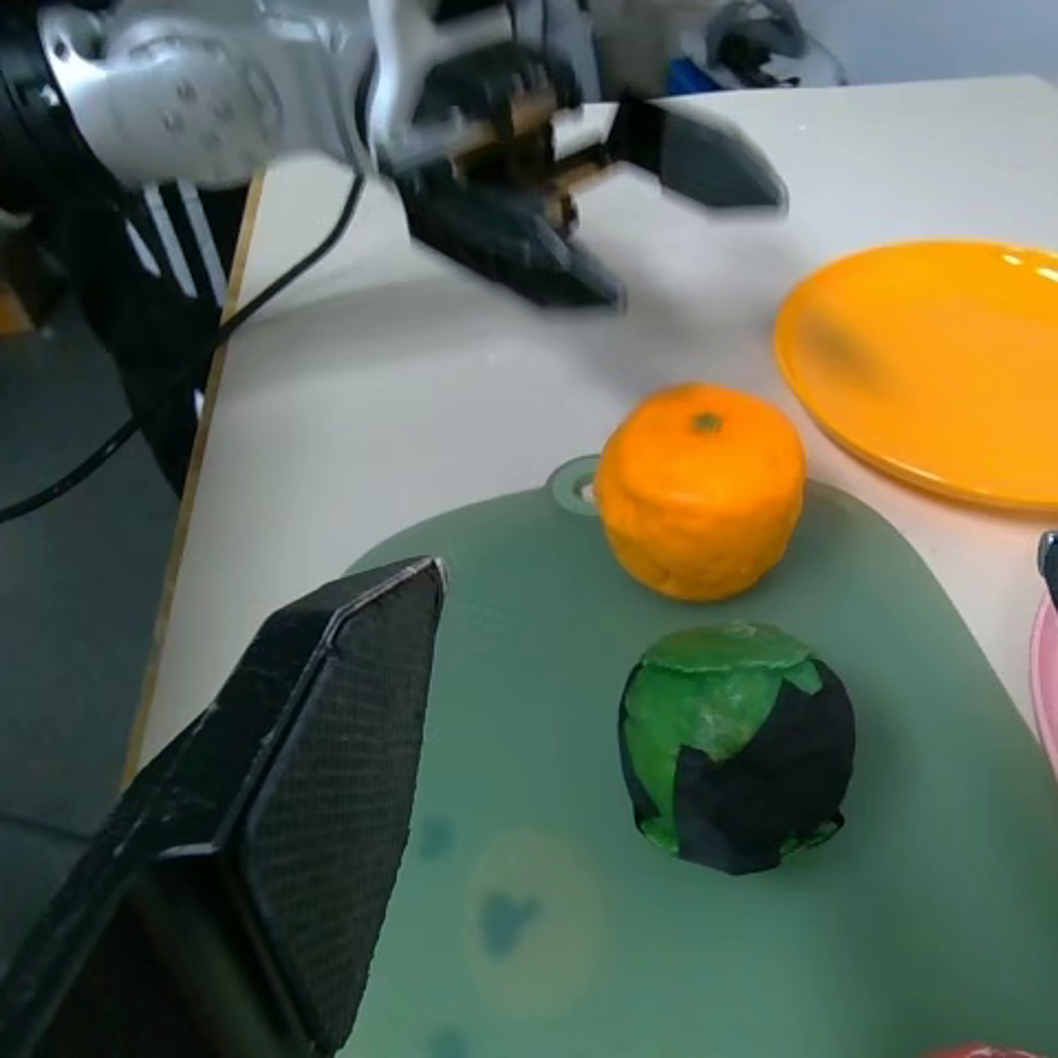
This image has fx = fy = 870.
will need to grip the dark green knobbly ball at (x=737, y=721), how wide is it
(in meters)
0.058 meters
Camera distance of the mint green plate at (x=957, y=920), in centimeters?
22.2 centimeters
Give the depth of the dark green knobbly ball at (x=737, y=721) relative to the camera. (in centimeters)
20.0 centimeters
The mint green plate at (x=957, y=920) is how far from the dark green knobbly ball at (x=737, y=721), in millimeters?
84 millimeters
